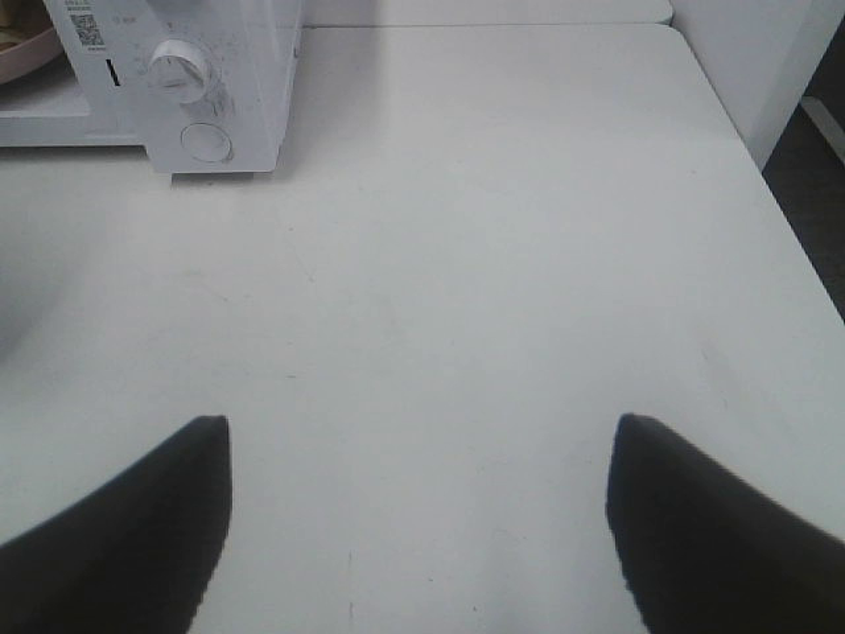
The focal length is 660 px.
[request] Q: in the gripper's own frame, how should the end effector translate to align with the small round button at (206, 141)?
1. 0.151 m to the right; 0.001 m up
2. 0.151 m to the left; 0.001 m up
[reply] 2. 0.151 m to the left; 0.001 m up
[request] Would you say the microwave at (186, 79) is left or right of the gripper?
1. right
2. left
[reply] 2. left
[request] Please estimate how far the small round button at (206, 141) lies ahead of the gripper tips along its pointing axis.
1. 0.213 m
2. 0.397 m
[reply] 2. 0.397 m
[request] After going 0.7 m forward, am I still short of the microwave?
1. No
2. Yes
[reply] 1. No
